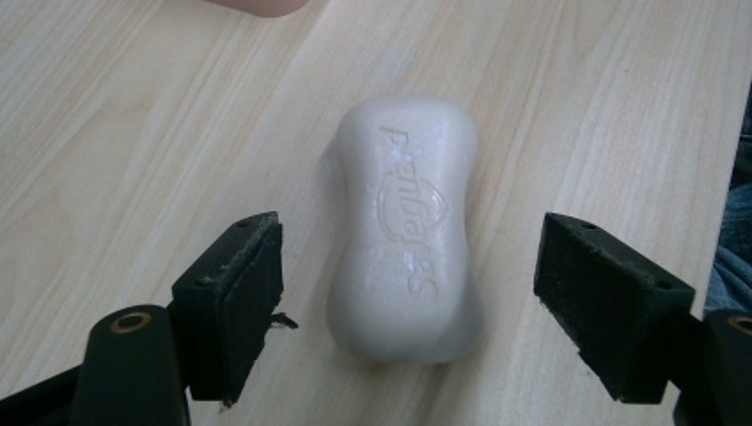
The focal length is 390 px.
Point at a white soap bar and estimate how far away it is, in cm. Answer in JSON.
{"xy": [403, 231], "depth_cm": 12.0}
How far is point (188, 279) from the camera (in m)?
0.07
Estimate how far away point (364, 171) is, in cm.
12.8
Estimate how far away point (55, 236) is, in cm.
15.7
